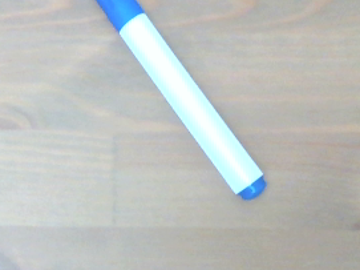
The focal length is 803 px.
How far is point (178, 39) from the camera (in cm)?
37.9
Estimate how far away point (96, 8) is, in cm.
38.0
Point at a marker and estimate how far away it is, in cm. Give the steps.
Position in the image: (173, 76)
Endpoints: (157, 87), (184, 67)
Size in pixels = √((184 - 157)² + (87 - 67)²) = 34 px
Actual size ≈ 1.5 cm
Distance = focal length · actual size / size in pixels = 803 · 1.5 / 34 = 35.4 cm
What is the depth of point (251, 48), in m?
0.379
